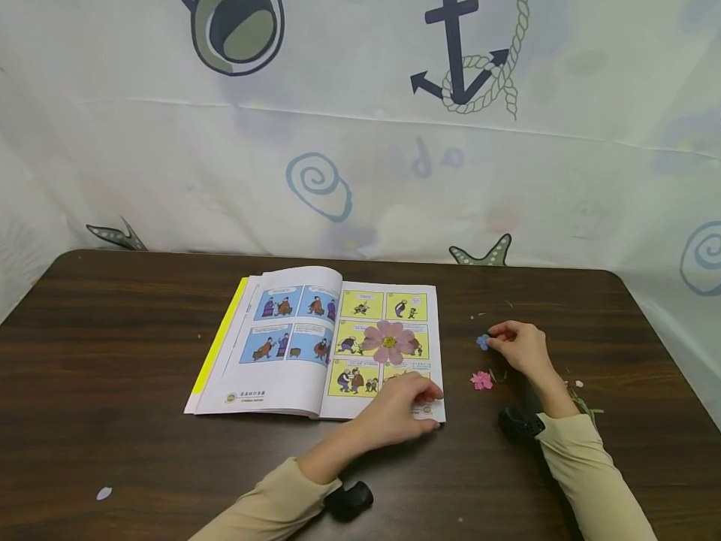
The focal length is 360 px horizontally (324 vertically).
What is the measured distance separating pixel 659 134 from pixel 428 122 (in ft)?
1.07

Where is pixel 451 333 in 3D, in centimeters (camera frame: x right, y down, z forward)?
(14.5, 11.1, 56.2)

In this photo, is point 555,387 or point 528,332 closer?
point 555,387

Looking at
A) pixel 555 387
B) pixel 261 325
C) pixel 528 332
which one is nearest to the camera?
pixel 555 387

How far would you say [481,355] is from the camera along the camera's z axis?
54.0cm

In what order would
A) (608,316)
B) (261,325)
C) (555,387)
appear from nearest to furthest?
(555,387)
(261,325)
(608,316)

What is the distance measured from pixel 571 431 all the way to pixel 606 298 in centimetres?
36.3

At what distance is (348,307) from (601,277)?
1.680 ft

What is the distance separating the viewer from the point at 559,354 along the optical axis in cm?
55.0

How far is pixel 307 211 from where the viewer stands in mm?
613

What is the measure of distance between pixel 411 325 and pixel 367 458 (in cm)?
20.7

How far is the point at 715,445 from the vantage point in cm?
45.4

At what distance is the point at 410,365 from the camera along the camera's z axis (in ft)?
1.66

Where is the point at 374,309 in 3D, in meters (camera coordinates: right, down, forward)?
(0.023, 0.068, 0.570)

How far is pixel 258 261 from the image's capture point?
0.69 m

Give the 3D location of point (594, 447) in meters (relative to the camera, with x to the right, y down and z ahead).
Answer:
(0.255, 0.215, 0.371)

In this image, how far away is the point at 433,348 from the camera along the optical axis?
0.52m

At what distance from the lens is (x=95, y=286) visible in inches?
23.67

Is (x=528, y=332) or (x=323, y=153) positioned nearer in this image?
(x=528, y=332)

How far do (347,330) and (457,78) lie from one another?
0.41 meters

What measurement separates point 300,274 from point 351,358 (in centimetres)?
17.3

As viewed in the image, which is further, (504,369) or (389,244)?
(389,244)

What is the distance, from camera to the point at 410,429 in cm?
38.9
